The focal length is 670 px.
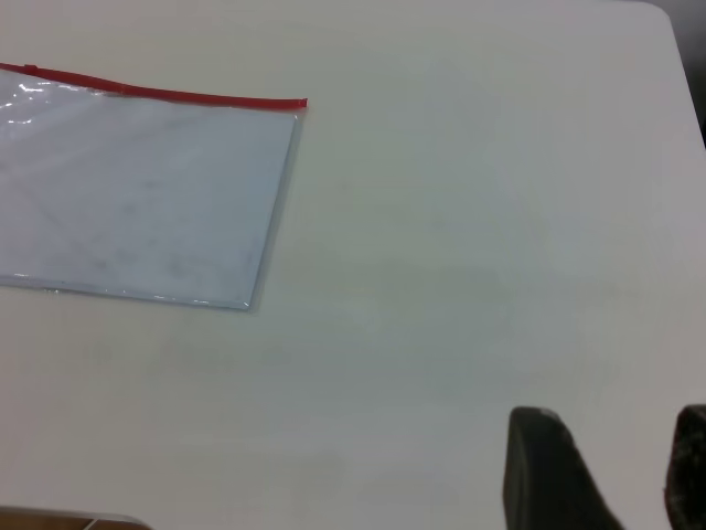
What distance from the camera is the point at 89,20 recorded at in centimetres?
70.2

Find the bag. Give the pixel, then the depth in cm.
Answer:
(143,199), 57.3 cm

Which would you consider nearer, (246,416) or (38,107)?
(246,416)

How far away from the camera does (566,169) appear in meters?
0.59

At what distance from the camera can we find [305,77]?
65.5 cm

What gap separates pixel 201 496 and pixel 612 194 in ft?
1.34

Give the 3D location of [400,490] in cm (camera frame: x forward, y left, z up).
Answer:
(44.6, -3.6, -14.6)

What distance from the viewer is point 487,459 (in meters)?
0.46

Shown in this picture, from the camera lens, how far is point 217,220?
561 mm

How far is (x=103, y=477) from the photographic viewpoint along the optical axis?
0.45 meters

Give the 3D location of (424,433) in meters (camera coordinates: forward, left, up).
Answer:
(0.466, -0.053, -0.113)

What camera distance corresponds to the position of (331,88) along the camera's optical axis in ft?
2.12

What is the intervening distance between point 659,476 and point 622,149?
0.29 metres

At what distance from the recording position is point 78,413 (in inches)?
18.79

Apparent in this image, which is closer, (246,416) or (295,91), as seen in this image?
(246,416)

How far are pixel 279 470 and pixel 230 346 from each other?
0.336 ft

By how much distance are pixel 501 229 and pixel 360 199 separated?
0.12 meters
